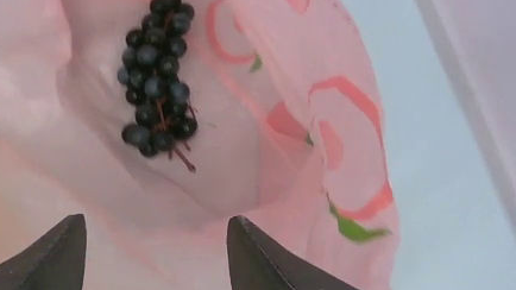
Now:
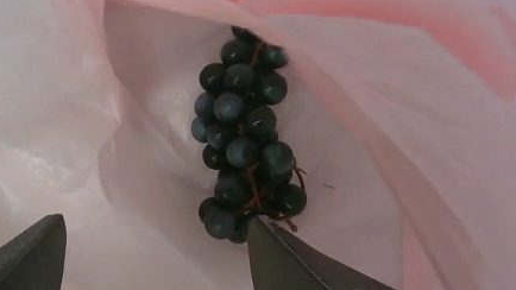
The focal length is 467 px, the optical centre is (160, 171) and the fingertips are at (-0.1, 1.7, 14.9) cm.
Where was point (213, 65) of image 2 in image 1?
[135, 31]
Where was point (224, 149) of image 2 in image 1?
[143, 84]
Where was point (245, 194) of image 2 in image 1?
[156, 118]
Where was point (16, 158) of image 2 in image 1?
out of view
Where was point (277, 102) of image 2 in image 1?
[180, 56]
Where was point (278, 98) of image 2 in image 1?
[181, 53]
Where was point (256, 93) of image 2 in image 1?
[165, 50]
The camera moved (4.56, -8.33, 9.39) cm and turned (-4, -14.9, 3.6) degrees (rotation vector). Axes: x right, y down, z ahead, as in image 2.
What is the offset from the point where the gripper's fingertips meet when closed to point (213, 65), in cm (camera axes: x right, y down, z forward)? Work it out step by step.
Match in image 1: (135, 31)
Lens distortion: small
Corrected for the turn = (135, 31) rotated by (4, 14.9, -3.6) degrees = (248, -10)
Disparity in y = -10 − 65 = -75 px
Pixels from centre = -10 − 171 = -181 px
Depth = (focal length × move down − pixels from centre × move ahead) ÷ disparity = (467 × (-8.33) − (-181) × 9.39) ÷ (-75) = (-3890.11 − (-1699.59)) ÷ (-75) = -2190.52 ÷ (-75) = 29.2 cm
Right of the camera = (x − centre x) × depth ÷ focal length = (213 − 160) × 29.2 ÷ 467 = 3.3 cm
Down from the camera = (y − centre y) × depth ÷ focal length = (65 − 171) × 29.2 ÷ 467 = -6.6 cm
From the fingertips = (right, down, depth) − fingertips = (3.3, -6.6, 29.2) − (-0.1, 1.7, 14.9) = (3.4, -8.3, 14.3) cm
If I closed now, would that point be between the fingertips? no
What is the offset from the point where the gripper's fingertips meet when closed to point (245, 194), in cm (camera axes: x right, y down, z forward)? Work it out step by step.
Match in image 1: (156, 118)
Lens distortion: small
Corrected for the turn = (156, 118) rotated by (4, 14.9, -3.6) degrees = (276, 79)
Disparity in y = 79 − 194 = -115 px
Pixels from centre = 79 − 171 = -92 px
Depth = (focal length × move down − pixels from centre × move ahead) ÷ disparity = (467 × (-8.33) − (-92) × 9.39) ÷ (-115) = (-3890.11 − (-863.88)) ÷ (-115) = -3026.23 ÷ (-115) = 26.3 cm
Right of the camera = (x − centre x) × depth ÷ focal length = (245 − 160) × 26.3 ÷ 467 = 4.8 cm
Down from the camera = (y − centre y) × depth ÷ focal length = (194 − 171) × 26.3 ÷ 467 = 1.3 cm
From the fingertips = (right, down, depth) − fingertips = (4.8, 1.3, 26.3) − (-0.1, 1.7, 14.9) = (4.9, -0.4, 11.4) cm
If I closed now, would that point be between the fingertips? no
